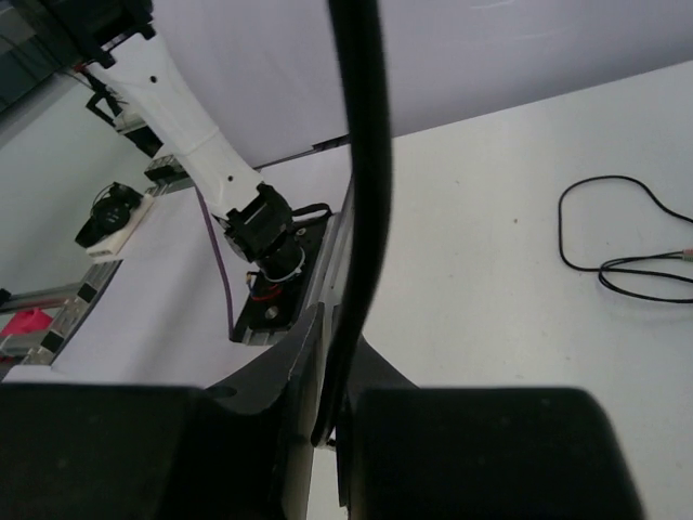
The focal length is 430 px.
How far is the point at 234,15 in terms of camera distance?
25.92 inches

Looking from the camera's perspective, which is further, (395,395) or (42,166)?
(42,166)

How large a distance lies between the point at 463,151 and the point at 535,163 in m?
0.114

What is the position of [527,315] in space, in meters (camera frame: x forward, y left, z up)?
(0.417, -0.179, -0.049)

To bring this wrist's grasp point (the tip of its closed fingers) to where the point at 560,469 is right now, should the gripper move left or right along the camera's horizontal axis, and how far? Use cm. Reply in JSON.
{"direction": "right", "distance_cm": 2.1}

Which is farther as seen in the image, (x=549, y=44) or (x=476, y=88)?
(x=476, y=88)

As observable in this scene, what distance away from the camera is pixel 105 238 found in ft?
2.950

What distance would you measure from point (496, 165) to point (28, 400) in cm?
61.5

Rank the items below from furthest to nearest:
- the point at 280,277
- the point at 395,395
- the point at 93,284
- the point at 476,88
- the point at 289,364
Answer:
the point at 93,284, the point at 476,88, the point at 280,277, the point at 289,364, the point at 395,395

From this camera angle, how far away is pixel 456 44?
0.632 meters

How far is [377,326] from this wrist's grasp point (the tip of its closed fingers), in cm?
34.5

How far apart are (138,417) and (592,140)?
62.5 cm

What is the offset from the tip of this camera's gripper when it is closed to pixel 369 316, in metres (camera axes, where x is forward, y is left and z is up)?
(0.351, -0.033, -0.043)

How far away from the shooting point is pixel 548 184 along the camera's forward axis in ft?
1.697

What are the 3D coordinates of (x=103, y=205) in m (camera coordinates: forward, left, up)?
(0.884, 0.512, 0.129)

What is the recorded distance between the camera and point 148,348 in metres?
0.646

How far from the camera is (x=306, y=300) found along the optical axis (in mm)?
557

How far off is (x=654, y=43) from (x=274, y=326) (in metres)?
0.645

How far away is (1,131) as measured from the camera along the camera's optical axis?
2.095m

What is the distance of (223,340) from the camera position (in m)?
0.583

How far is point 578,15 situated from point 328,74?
373 millimetres

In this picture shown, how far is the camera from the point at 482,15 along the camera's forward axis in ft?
1.951

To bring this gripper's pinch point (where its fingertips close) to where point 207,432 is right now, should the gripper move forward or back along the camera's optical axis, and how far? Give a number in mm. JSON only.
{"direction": "back", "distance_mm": 110}

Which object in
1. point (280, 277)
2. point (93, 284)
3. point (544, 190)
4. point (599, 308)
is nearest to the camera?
point (599, 308)

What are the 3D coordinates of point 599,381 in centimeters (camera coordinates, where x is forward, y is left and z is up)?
(35.0, -21.1, -9.6)

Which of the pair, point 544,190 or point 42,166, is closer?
point 544,190
